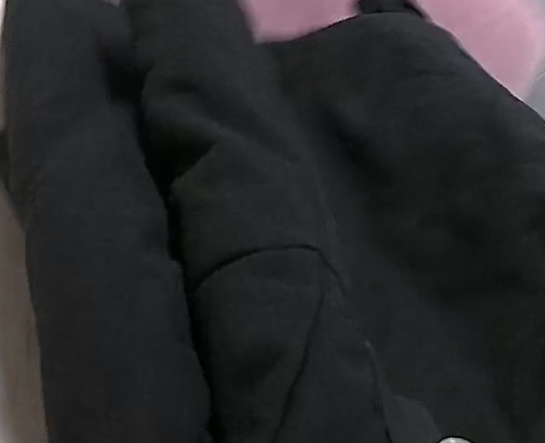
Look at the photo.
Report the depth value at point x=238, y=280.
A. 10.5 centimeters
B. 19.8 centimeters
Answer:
A
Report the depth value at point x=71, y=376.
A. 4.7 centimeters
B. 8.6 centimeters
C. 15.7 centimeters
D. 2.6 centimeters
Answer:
B
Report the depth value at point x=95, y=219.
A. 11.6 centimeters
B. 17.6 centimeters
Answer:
A
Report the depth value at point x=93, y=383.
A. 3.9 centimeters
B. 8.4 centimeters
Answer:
B
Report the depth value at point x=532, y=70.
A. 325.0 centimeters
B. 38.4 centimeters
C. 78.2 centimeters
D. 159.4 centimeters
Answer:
C
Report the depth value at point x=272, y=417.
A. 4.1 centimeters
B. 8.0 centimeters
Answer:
B
